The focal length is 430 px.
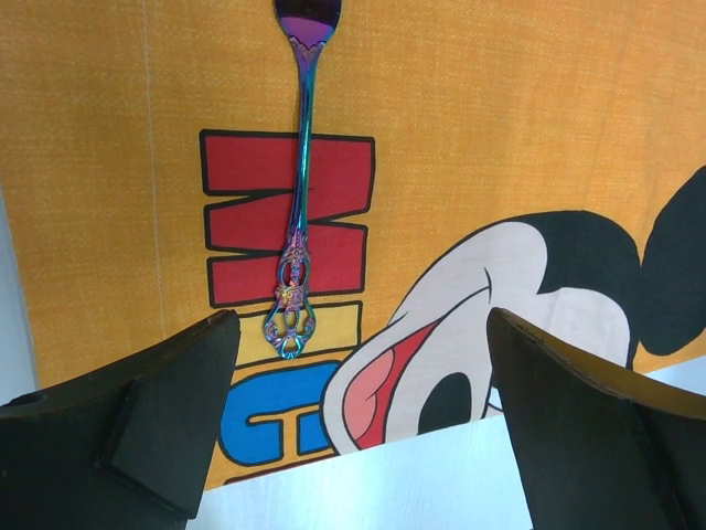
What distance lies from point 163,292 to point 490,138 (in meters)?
0.168

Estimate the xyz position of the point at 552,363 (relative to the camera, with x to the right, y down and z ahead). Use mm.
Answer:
(44, 22, 97)

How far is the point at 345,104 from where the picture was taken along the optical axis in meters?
0.180

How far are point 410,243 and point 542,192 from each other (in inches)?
3.34

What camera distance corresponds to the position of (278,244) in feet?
0.624

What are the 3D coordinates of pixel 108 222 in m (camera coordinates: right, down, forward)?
(-0.093, -0.016, 0.159)

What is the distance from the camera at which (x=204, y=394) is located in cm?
11.8

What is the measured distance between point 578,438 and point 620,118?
0.226 meters

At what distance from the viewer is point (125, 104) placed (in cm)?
14.8

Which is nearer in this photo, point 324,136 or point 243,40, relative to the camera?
point 243,40

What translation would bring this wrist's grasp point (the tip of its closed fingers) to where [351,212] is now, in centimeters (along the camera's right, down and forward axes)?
(-0.4, -4.4, 5.0)

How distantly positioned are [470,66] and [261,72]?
0.097 m

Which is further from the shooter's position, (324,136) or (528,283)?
(528,283)

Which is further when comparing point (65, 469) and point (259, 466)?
point (259, 466)

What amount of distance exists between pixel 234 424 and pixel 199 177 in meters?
0.123

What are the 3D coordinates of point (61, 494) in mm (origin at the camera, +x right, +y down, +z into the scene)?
(-46, 35, 66)

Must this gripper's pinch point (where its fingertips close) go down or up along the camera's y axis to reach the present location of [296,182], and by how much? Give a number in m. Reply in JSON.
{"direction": "up", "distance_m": 0.054}

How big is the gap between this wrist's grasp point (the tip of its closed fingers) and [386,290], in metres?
0.076

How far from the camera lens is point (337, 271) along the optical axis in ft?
0.680

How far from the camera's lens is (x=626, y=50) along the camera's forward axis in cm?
23.0

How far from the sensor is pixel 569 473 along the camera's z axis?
0.295ft

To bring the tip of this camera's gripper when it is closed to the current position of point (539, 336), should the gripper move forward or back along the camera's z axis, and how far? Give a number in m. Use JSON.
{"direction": "back", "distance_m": 0.035}

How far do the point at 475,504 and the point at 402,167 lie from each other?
27.6 cm

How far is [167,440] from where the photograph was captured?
0.096 m

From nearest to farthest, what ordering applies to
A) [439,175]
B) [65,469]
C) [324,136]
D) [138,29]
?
[65,469], [138,29], [324,136], [439,175]

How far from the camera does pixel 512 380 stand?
0.407 feet

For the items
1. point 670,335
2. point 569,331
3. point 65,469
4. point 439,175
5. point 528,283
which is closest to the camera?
point 65,469
